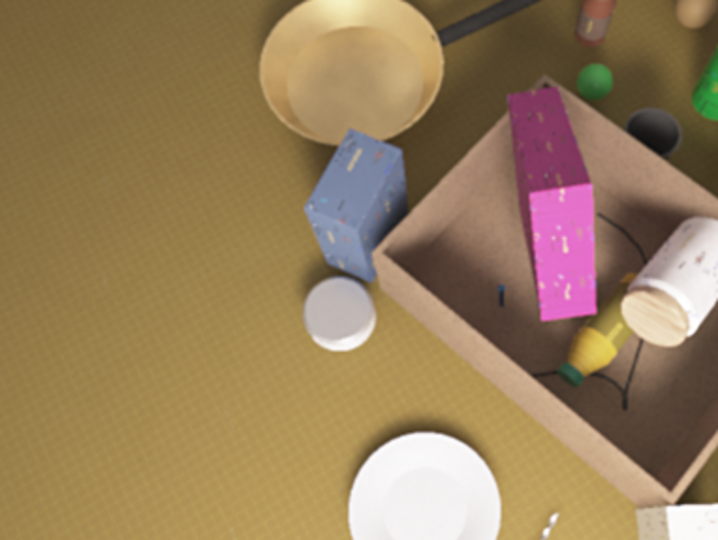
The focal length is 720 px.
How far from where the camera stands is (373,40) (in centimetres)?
101.8

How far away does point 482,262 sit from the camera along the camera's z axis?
2.917ft

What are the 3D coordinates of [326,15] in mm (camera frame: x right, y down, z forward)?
(-43, -349, 1018)

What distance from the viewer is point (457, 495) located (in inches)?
31.30

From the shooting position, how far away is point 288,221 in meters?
0.941

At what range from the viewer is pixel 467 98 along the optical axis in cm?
97.6

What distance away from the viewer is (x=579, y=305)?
0.734 metres

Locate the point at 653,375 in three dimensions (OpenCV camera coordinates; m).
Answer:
(0.350, 0.125, 0.816)

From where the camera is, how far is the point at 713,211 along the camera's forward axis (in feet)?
2.525

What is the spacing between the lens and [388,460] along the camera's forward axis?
2.653 feet

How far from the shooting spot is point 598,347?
0.786 meters

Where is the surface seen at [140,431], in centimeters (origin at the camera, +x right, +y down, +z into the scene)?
(-25.4, 19.0, 86.7)
